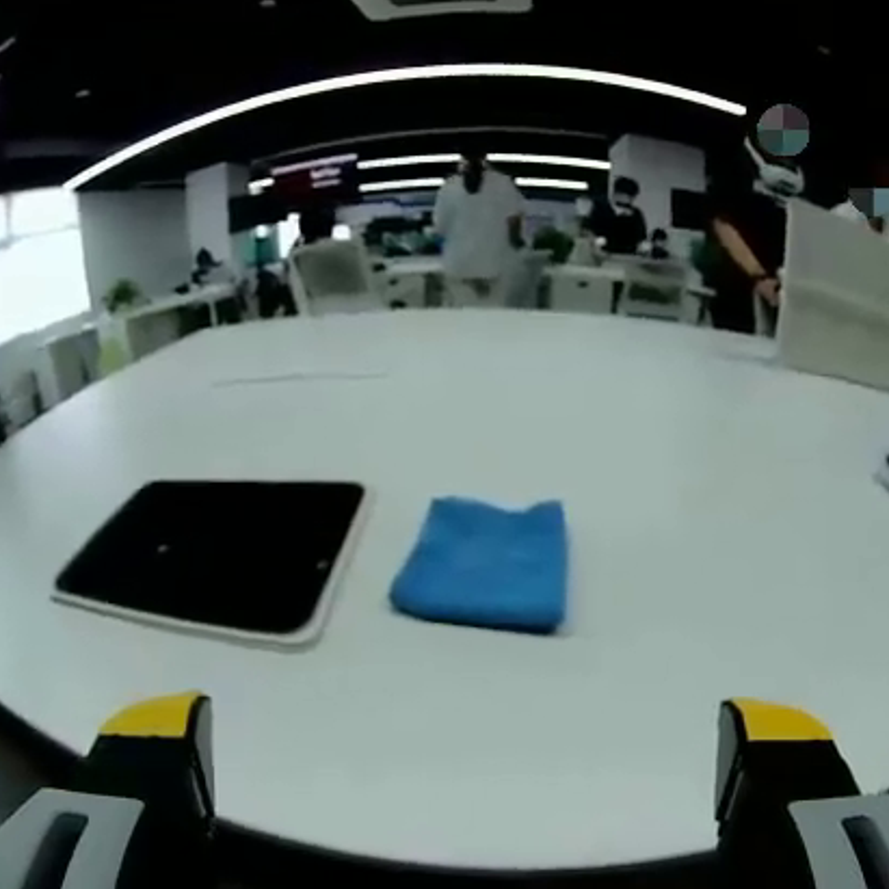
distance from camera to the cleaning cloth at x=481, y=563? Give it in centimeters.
26.6 cm
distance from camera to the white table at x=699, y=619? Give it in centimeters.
22.9 cm
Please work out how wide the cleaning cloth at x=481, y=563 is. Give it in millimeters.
93 mm
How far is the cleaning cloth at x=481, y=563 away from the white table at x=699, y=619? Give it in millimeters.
136 mm
